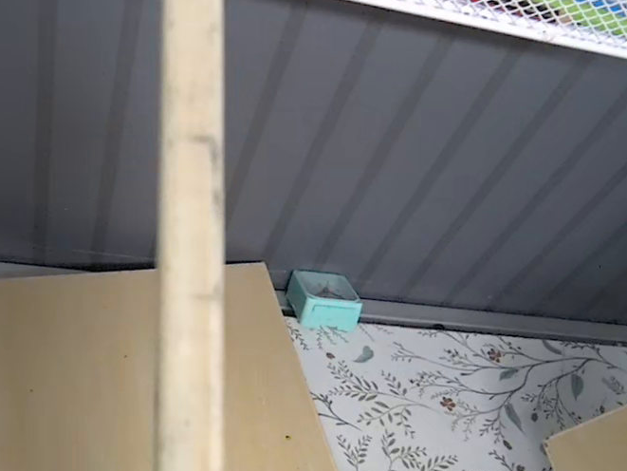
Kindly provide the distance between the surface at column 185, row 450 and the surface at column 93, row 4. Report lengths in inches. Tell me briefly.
Approximately 16.5 inches.
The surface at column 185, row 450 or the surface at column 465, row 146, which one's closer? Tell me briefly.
The surface at column 185, row 450, it seems.
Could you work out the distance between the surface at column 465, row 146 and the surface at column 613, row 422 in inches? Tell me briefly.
Roughly 9.5 inches.
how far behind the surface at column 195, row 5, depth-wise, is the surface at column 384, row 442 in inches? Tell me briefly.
I'd say 19.9 inches.
